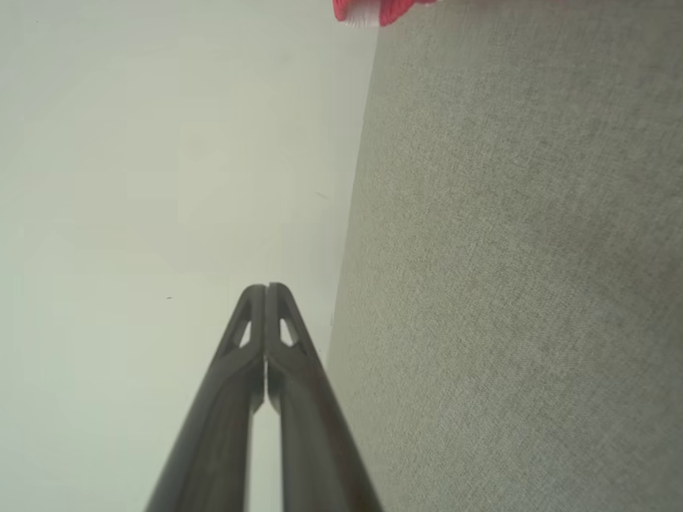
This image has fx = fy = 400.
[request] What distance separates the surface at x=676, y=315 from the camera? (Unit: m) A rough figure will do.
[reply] approx. 0.13 m
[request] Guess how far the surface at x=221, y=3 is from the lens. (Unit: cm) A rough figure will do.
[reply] approx. 48 cm
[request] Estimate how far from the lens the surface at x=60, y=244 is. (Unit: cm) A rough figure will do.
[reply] approx. 50 cm
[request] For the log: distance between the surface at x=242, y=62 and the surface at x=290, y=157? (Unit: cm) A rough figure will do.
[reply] approx. 13 cm
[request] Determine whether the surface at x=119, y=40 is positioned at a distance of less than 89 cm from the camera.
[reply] yes
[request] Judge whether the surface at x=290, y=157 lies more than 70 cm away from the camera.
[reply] no
